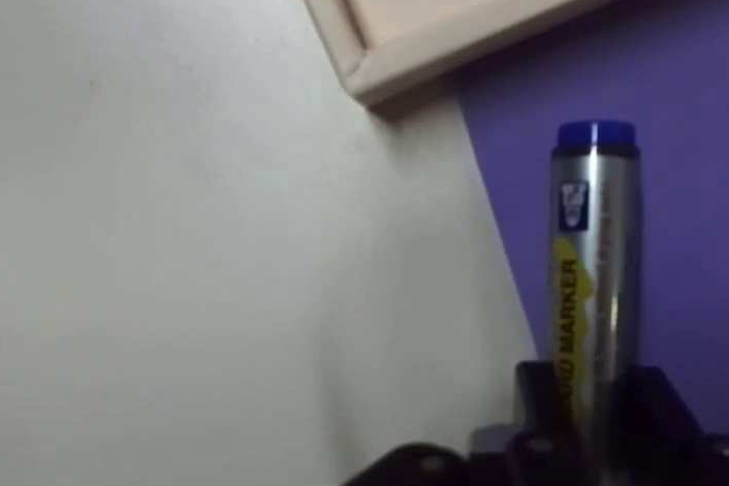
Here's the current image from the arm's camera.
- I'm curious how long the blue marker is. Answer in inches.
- 3.0 in
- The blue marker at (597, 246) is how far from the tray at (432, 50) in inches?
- 2.1 in
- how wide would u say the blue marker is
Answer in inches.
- 0.8 in
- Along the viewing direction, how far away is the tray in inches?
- 6.3 in
